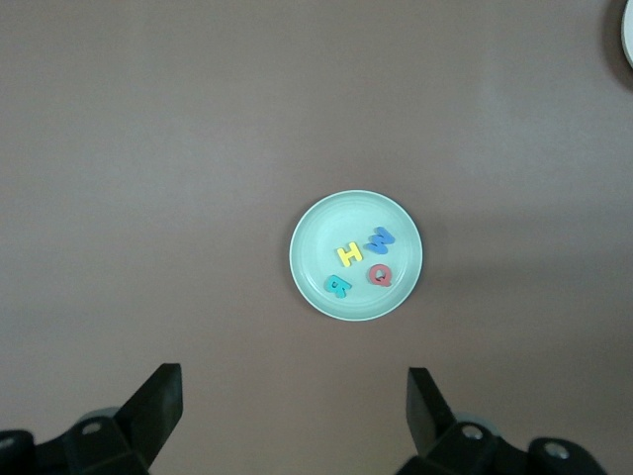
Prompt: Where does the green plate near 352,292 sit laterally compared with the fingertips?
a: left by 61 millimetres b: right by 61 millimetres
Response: b

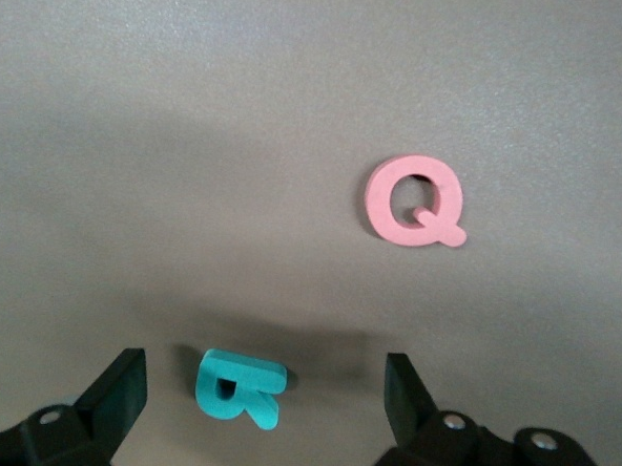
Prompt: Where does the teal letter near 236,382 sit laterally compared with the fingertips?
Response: left by 11 millimetres

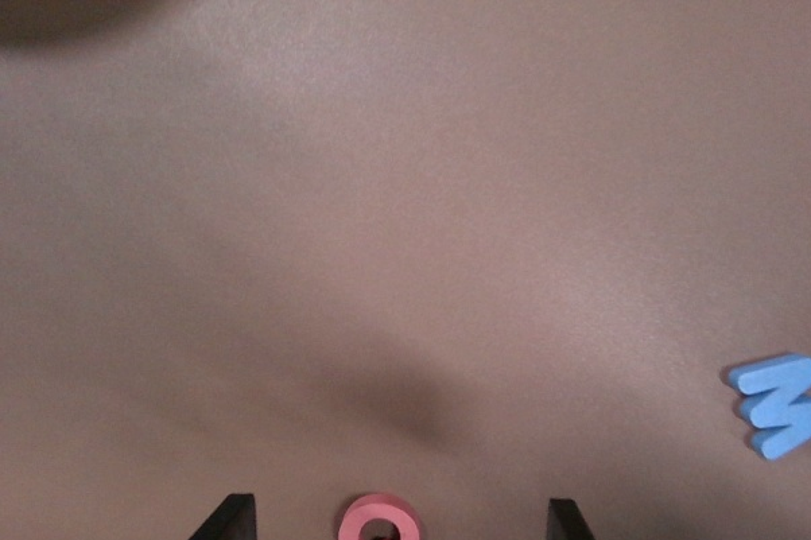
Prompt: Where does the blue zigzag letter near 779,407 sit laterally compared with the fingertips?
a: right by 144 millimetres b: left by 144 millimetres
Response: a

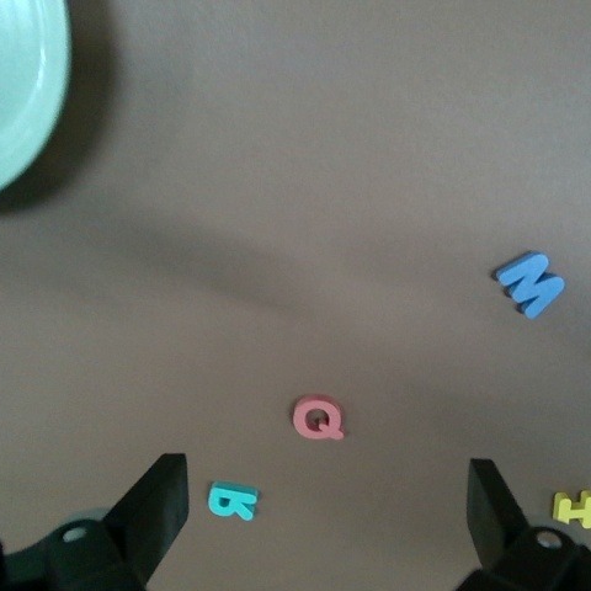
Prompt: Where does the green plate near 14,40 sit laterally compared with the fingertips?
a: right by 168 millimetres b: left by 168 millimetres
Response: b

